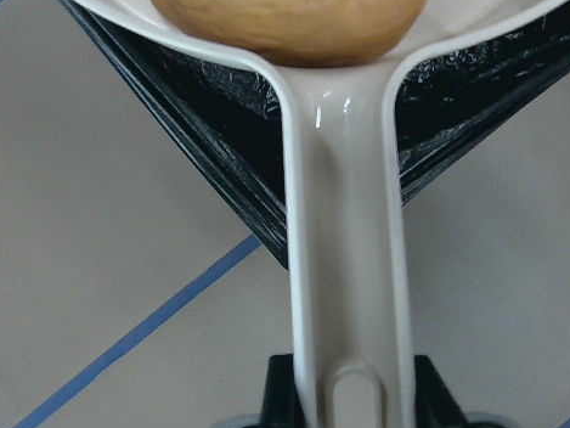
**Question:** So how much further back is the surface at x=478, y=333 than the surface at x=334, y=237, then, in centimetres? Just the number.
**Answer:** 22.0

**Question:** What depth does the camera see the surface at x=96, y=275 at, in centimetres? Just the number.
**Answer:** 38.5

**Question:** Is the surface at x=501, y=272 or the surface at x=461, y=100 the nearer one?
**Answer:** surface at x=461, y=100

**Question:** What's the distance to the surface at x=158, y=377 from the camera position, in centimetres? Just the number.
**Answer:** 38.8

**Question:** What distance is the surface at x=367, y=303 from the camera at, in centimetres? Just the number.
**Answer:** 15.4

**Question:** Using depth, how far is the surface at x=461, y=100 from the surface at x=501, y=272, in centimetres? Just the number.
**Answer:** 16.8

